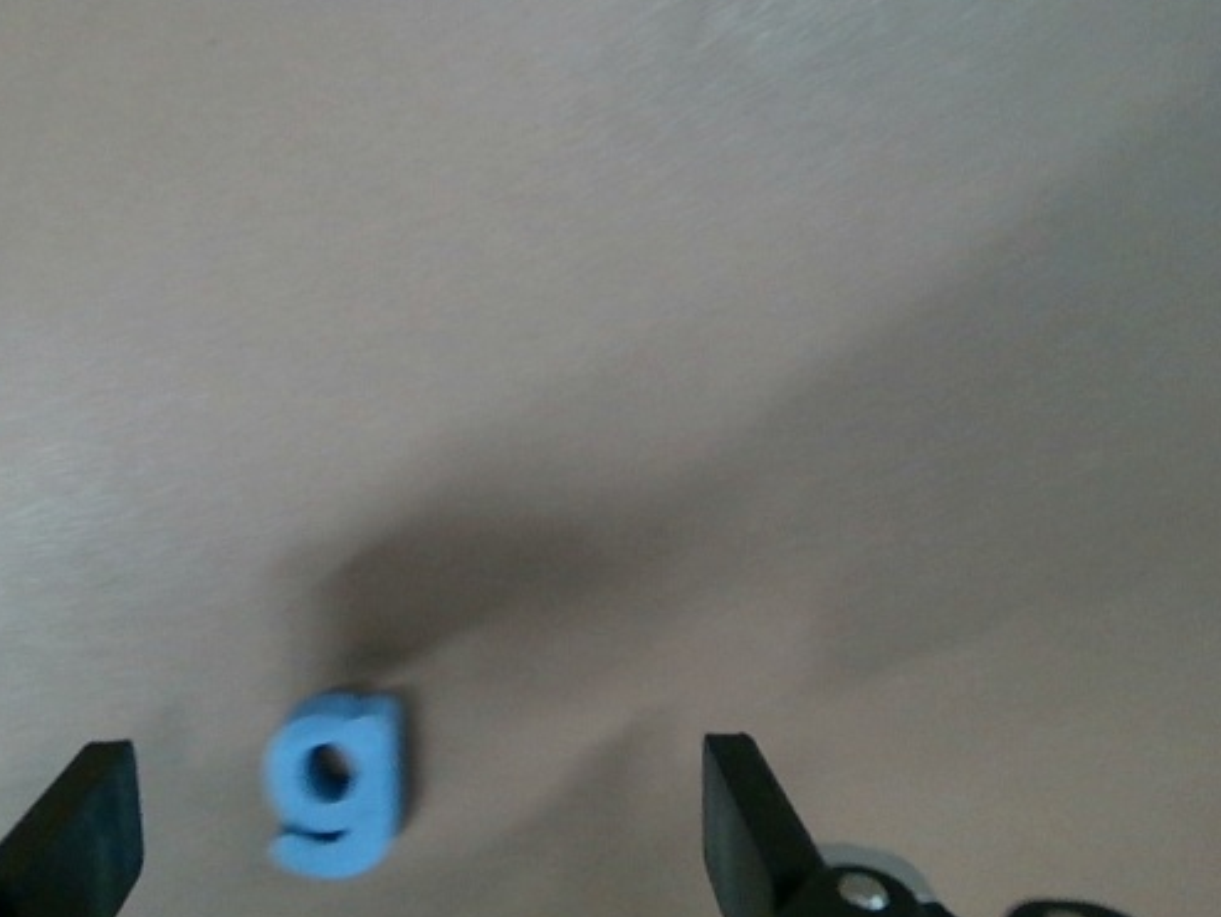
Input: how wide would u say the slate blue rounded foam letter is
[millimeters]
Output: ~25mm
